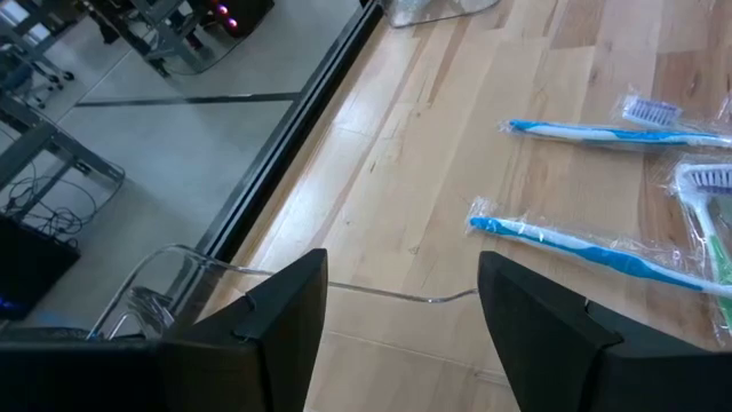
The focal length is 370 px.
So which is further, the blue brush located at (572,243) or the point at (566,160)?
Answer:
Looks like the point at (566,160).
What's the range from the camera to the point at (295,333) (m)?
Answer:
Its depth is about 0.081 m.
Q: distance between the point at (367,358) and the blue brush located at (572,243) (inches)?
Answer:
Close to 6.0 in.
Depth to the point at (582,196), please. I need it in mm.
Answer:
Maybe 252 mm.
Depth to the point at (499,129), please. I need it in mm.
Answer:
317 mm from the camera.
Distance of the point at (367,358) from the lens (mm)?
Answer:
Estimated at 252 mm.
